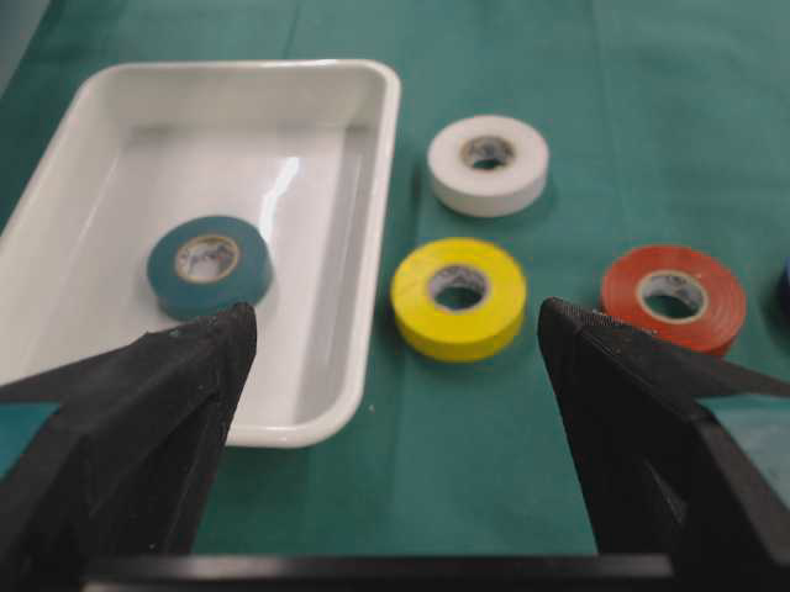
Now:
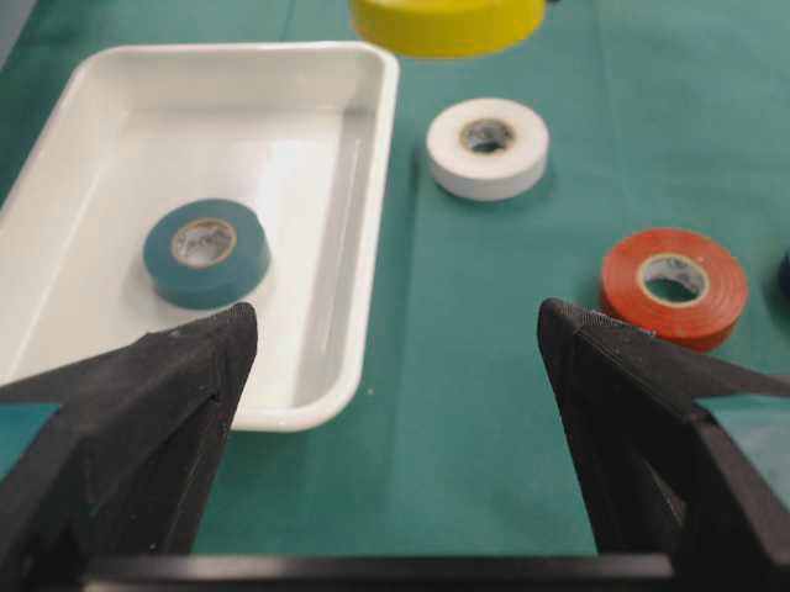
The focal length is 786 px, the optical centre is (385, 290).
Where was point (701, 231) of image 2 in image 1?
[700, 248]
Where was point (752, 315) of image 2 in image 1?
[751, 333]
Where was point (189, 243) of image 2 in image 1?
[192, 259]
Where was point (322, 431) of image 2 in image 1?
[324, 447]
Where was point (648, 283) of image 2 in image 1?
[647, 299]
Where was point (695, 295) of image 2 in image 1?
[694, 311]
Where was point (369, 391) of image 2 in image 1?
[370, 408]
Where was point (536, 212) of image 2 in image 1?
[536, 229]
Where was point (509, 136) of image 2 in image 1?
[509, 153]
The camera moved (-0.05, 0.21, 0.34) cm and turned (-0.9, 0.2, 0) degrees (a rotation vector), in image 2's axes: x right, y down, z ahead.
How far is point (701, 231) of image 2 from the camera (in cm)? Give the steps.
In image 1: (700, 248)
Lens distortion: small
Corrected for the turn = (700, 248) rotated by (0.9, -0.2, 0) degrees = (697, 236)
Parallax in y = 236 - 231 = 5 px, too small to triangulate
Estimated depth ~ 46.0 cm
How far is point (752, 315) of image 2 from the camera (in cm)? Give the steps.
In image 1: (751, 333)
Lens distortion: small
Corrected for the turn = (751, 333) rotated by (0.9, -0.2, 0) degrees = (747, 321)
Parallax in y = 321 - 315 = 6 px, too small to triangulate
Estimated depth ~ 42.1 cm
